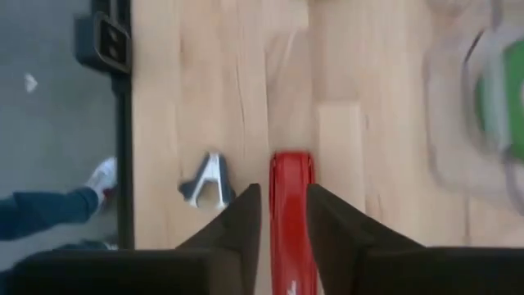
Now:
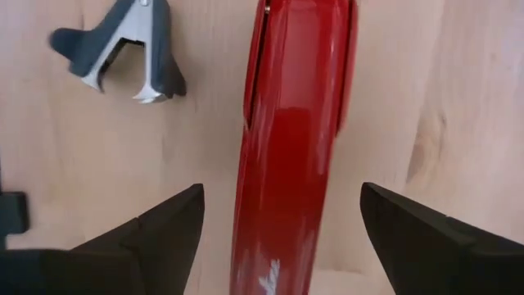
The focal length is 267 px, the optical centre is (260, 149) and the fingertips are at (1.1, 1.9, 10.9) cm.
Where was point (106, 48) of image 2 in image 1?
[198, 185]
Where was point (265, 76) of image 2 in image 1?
[278, 192]
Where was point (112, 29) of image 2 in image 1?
[200, 176]
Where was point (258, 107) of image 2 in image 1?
[276, 208]
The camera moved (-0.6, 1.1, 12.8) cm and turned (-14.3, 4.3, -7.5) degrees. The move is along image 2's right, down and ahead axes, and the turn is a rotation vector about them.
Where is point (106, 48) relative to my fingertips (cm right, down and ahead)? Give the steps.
Same point in image 1: (198, 185)
Lens distortion: small
With the camera's turn undone = (198, 185) rotated by (14.3, -4.3, 7.5) degrees = (176, 108)
Shift in x = 176 - 106 = 70 px
Pixels from centre = 176 - 260 = -84 px
Depth = (focal length * move right - pixels from centre * move ahead) / shift = (267 * (-0.6) - (-84) * 12.8) / 70 = (-160.2 - (-1075.2)) / 70 = 915 / 70 = 13.1 cm
Right of the camera ~ -7.7 cm
Down from the camera ~ -5.0 cm
Offset = (right, down, depth) - fingertips = (-7.7, -5.0, 13.1) - (1.1, 1.9, 10.9) = (-8.8, -6.9, 2.2) cm
Would closing now pinch that exact spot? no
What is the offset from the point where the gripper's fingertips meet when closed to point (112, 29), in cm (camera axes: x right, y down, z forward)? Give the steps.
Same point in image 1: (200, 176)
Lens distortion: small
With the camera's turn undone = (200, 176) rotated by (14.3, -4.3, 7.5) degrees = (179, 99)
Shift in y = 99 - 29 = 70 px
Pixels from centre = 99 - 149 = -50 px
Depth = (focal length * move down - pixels from centre * move ahead) / shift = (267 * 1.1 - (-50) * 12.8) / 70 = (293.7 - (-640)) / 70 = 933.7 / 70 = 13.3 cm
Right of the camera = (x - centre x) * depth / focal length = (112 - 260) * 13.3 / 267 = -7.4 cm
Down from the camera = (y - centre y) * depth / focal length = (29 - 149) * 13.3 / 267 = -6.0 cm
Offset = (right, down, depth) - fingertips = (-7.4, -6.0, 13.3) - (1.1, 1.9, 10.9) = (-8.5, -7.9, 2.4) cm
Would closing now pinch that exact spot? no
